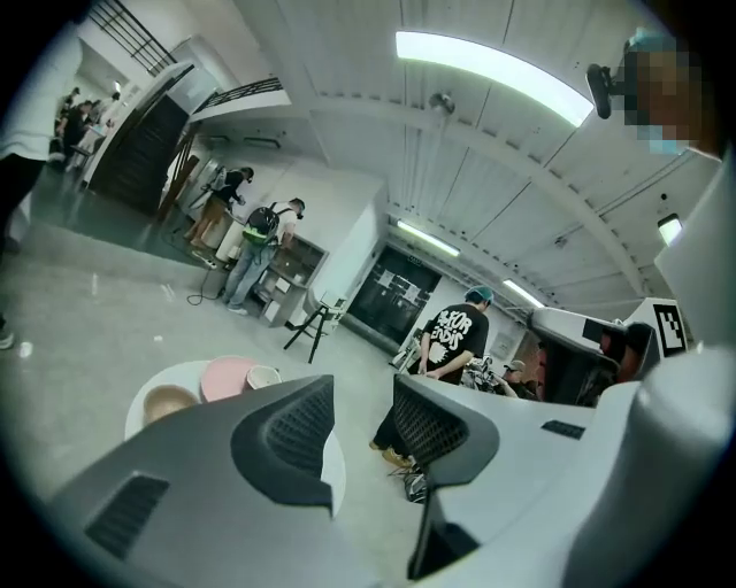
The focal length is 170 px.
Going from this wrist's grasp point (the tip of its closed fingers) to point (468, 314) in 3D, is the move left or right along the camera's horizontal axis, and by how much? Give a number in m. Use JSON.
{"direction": "right", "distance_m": 0.769}

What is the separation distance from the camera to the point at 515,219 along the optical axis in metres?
1.943

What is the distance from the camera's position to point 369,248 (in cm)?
412.6

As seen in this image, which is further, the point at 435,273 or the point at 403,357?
the point at 435,273

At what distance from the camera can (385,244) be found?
211.50 inches

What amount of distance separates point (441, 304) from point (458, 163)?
3.932 meters

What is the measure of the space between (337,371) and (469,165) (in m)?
3.250

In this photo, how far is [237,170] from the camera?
234.3cm

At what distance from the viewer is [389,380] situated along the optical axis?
308.9 centimetres

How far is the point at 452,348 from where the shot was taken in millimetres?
1165

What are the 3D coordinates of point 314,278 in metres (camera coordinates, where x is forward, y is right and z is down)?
(2.655, -0.801, -0.219)

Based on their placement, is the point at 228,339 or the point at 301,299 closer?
the point at 228,339

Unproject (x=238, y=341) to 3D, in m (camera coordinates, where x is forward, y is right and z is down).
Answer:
(1.620, -1.384, 0.537)

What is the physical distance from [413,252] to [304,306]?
3804 millimetres

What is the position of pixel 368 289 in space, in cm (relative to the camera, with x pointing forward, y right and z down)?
(545.0, 8.0, -7.9)

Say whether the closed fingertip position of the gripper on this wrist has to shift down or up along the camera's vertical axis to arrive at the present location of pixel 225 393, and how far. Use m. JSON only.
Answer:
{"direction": "down", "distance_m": 0.198}

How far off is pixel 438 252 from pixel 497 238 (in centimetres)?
179.8

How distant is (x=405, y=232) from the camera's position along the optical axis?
14.235 ft

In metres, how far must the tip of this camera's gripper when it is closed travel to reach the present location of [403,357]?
4.344

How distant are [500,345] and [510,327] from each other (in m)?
0.636

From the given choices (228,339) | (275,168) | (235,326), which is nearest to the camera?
(228,339)

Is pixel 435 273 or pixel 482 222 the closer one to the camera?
pixel 482 222

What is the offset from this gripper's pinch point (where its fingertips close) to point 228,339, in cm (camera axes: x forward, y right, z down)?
(141.8, -145.4, 44.1)

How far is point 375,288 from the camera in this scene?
5426 millimetres

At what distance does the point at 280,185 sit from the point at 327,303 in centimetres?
261.9

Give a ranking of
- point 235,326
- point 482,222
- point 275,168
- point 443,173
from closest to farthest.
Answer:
point 235,326, point 443,173, point 482,222, point 275,168

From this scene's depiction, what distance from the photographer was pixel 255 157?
10.710ft
